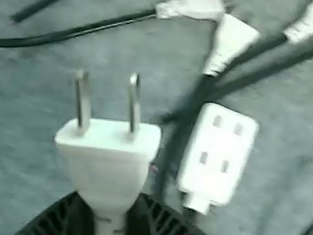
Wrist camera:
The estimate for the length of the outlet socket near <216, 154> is 5.7 cm.
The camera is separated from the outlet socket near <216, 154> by 22.5 cm.
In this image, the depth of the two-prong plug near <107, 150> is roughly 10.0 cm.
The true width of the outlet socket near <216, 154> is 3.2 cm.
